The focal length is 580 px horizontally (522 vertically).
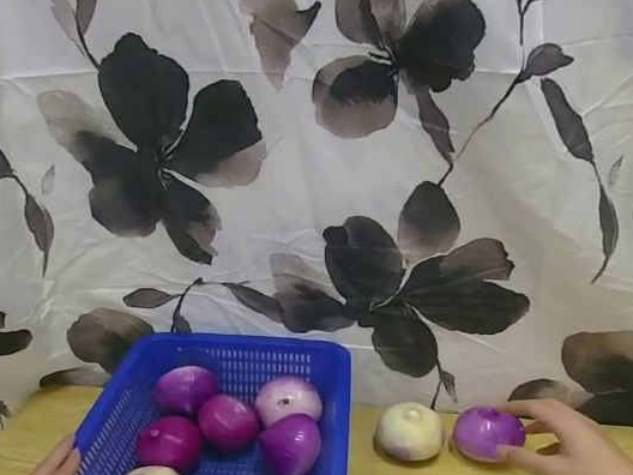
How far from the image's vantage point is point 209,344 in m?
0.737

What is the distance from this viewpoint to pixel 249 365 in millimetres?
733

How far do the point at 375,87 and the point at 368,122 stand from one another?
3.6cm

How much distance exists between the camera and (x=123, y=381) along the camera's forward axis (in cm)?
63.3

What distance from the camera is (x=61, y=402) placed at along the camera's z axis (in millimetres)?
761

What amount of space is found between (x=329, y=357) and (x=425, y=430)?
0.146 metres

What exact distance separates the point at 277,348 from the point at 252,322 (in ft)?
0.183

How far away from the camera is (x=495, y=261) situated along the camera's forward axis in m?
0.641

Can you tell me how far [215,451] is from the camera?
632mm

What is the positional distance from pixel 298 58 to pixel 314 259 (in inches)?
9.09

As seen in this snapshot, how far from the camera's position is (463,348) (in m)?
0.699

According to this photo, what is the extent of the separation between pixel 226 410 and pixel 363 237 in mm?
267

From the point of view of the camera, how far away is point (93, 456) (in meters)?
0.543

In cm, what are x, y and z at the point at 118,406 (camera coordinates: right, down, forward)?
(-21.7, 20.5, 60.9)

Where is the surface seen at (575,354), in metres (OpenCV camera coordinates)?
(0.299, 0.151, 0.678)

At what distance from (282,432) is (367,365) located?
185 millimetres

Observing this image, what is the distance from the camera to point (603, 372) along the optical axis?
694 mm

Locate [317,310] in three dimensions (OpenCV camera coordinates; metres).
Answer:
(0.001, 0.097, 0.695)
